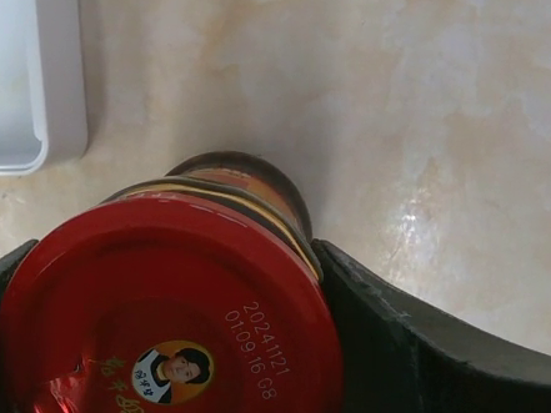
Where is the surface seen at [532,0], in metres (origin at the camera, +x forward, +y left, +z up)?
(0.212, -0.095, 0.077)

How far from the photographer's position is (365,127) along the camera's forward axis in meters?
0.22

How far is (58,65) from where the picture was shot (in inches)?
7.61

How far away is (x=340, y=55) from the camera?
0.713ft

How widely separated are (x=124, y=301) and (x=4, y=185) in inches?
6.63

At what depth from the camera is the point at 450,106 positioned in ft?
0.72

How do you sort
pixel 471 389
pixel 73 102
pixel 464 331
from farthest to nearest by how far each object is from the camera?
pixel 73 102 > pixel 464 331 > pixel 471 389

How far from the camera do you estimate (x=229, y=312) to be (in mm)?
95

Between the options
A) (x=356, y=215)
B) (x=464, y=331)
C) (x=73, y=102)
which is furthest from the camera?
(x=356, y=215)

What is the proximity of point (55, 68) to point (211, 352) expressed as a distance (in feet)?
0.47

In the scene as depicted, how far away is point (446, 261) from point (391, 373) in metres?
0.14

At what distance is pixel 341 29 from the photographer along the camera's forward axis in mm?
215

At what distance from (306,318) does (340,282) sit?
25 mm

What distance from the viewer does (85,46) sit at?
219mm

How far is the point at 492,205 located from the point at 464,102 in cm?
4.2

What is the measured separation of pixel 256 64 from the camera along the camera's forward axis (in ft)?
0.72

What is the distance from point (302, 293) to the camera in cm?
9.6

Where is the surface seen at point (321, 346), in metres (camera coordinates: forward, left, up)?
(0.099, -0.008, -0.024)

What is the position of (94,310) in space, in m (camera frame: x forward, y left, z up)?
(0.094, 0.033, -0.019)

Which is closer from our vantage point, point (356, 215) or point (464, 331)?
point (464, 331)

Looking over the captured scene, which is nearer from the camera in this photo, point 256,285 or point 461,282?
point 256,285

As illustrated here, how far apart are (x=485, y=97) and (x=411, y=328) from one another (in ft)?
0.50

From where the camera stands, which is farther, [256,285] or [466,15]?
[466,15]
